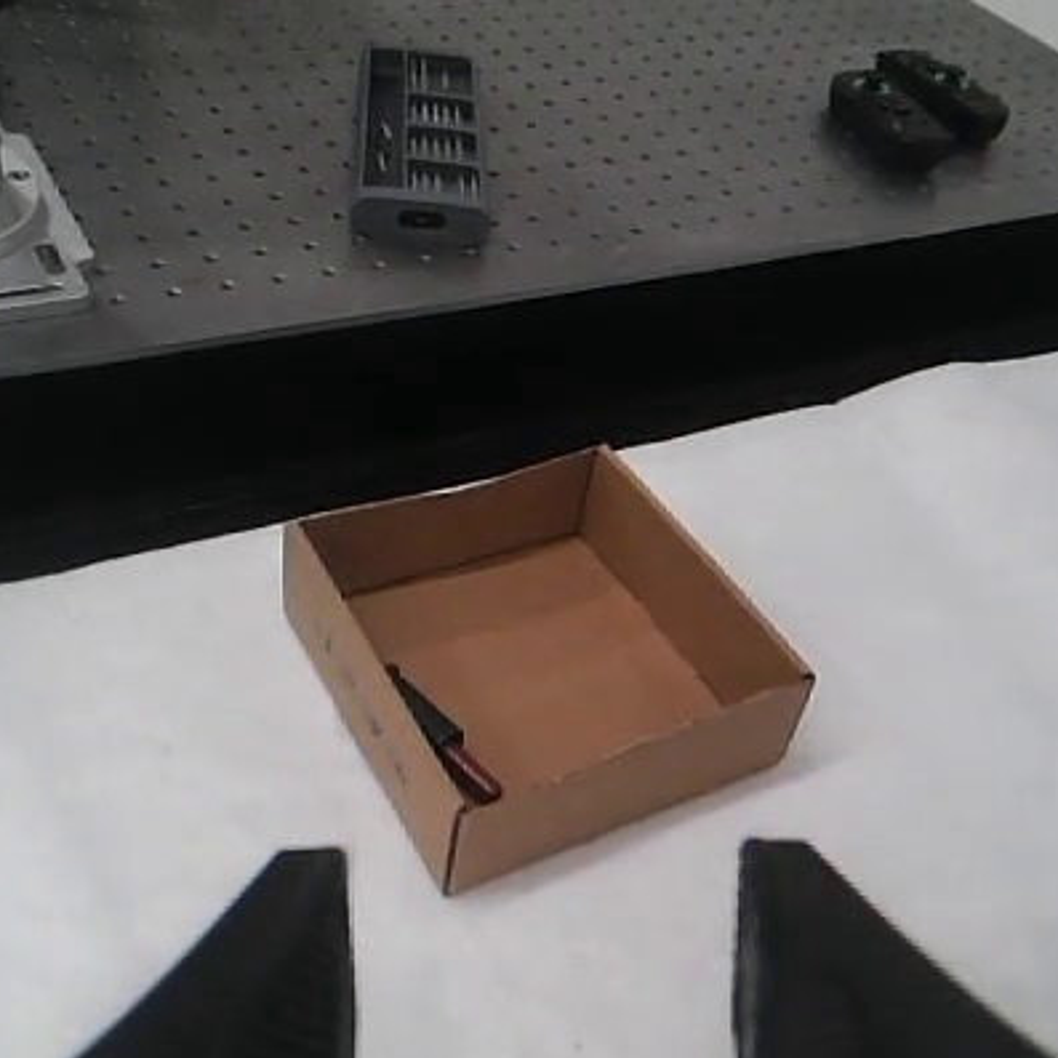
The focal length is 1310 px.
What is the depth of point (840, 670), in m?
0.550
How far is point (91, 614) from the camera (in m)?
0.516
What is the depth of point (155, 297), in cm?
57.9
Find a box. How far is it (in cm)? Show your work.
Location: (608, 672)
Endpoints: (345, 720), (718, 569)
Size in pixels = √((718 − 345)² + (720 − 569)²) = 402 px
True size ≈ 15.5 cm
Distance from the camera = focal length × true size ÷ size in pixels = 1310 × 15.5 ÷ 402 = 50.5 cm
